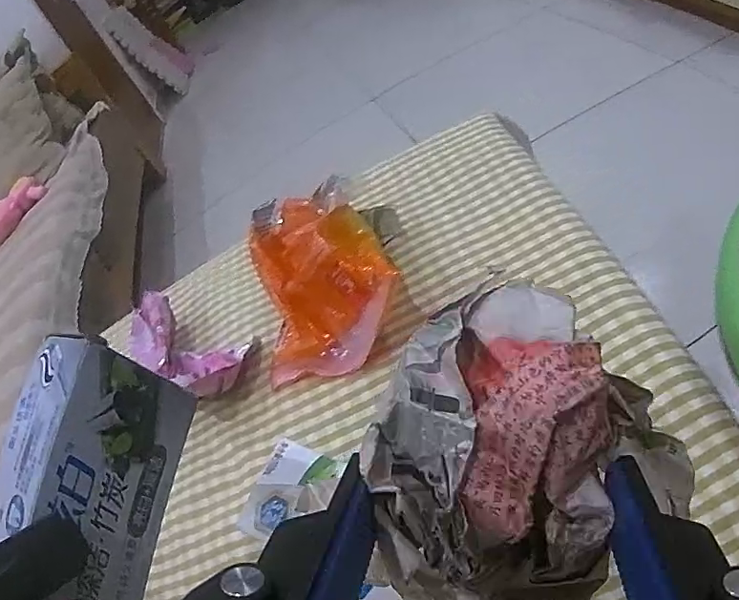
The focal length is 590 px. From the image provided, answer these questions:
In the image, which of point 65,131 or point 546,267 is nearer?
point 546,267

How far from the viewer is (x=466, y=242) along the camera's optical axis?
1.202ft

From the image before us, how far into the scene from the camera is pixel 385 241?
0.392m

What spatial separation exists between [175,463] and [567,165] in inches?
40.72

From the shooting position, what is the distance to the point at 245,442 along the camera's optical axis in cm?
34.6

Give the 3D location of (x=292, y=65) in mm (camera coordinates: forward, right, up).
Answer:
(2183, -332, 917)

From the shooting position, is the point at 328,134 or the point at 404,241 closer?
the point at 404,241

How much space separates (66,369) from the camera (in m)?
0.161

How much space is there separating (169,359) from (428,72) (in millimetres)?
1404

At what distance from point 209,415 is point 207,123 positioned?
2048 mm

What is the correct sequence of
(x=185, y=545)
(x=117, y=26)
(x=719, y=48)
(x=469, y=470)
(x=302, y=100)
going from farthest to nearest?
(x=117, y=26) > (x=302, y=100) > (x=719, y=48) > (x=185, y=545) > (x=469, y=470)

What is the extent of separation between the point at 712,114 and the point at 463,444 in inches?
44.86

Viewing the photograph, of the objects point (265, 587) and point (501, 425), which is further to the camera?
point (501, 425)

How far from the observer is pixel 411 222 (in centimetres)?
40.3

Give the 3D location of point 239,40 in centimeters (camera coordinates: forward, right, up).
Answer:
(293.7, -75.9, 139.6)

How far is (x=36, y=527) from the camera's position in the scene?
13.6 cm

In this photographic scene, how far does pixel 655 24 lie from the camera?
125.5cm

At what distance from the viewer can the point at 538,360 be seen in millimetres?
107

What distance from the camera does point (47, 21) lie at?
64.06 inches

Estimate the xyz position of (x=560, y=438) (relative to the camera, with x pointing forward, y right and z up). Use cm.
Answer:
(10.0, 3.4, -2.5)

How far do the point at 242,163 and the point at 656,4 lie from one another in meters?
1.293

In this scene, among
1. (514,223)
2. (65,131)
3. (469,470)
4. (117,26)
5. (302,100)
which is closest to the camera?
(469,470)

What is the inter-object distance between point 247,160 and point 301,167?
0.293 metres
